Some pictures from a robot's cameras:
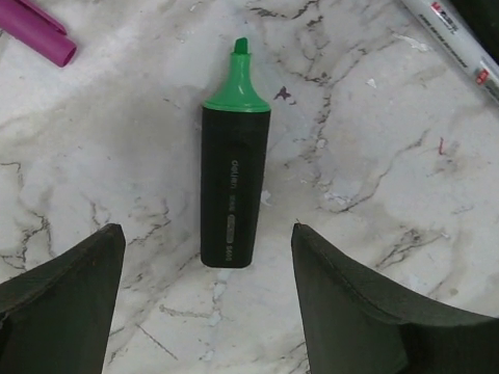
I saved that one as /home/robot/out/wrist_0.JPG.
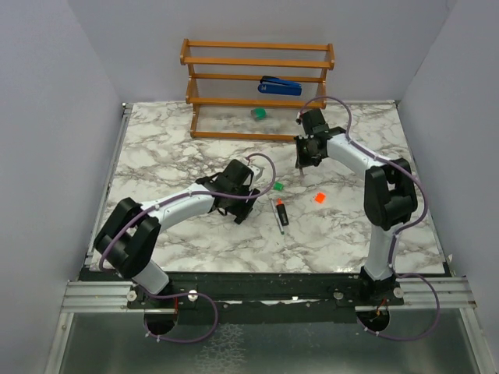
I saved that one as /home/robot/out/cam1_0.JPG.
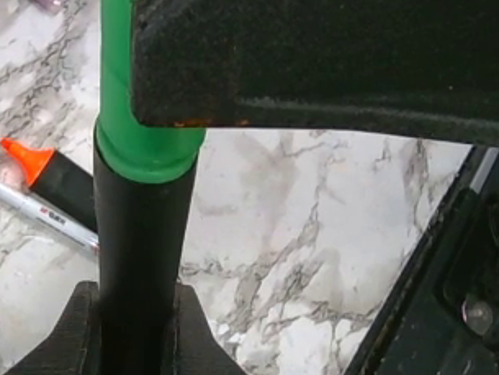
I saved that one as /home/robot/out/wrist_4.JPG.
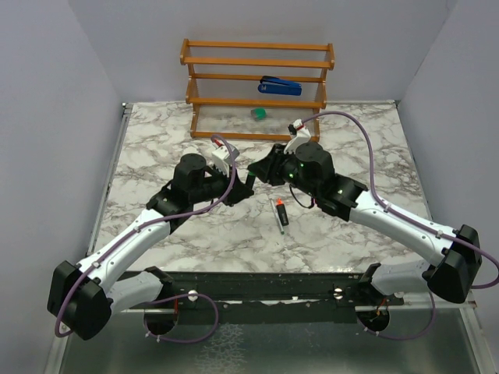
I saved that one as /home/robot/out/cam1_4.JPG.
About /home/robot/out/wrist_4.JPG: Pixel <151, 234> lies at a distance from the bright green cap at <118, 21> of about 36 millimeters.
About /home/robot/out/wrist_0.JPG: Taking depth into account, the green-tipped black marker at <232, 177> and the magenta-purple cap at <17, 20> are 100 millimeters apart.
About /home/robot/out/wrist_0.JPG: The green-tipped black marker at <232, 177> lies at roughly 168 millimeters from the camera.
